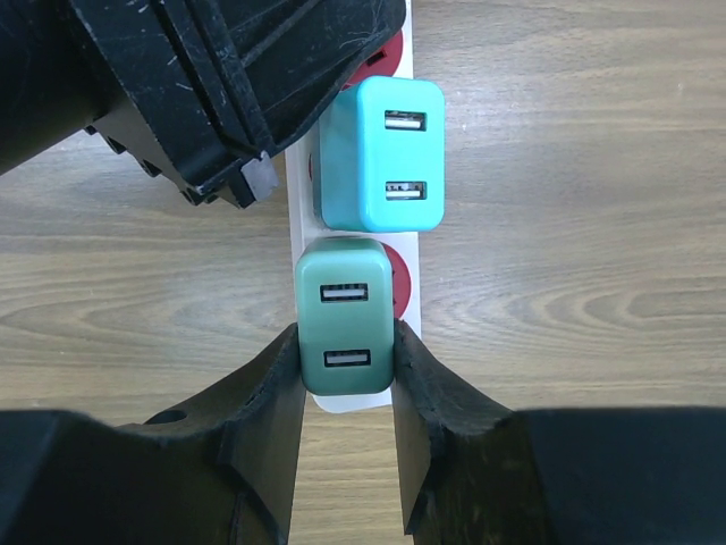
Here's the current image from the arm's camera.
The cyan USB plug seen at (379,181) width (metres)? 0.037 m.
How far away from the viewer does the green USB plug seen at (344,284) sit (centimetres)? 12.5 cm.
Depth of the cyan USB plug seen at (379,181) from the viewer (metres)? 0.122 m.
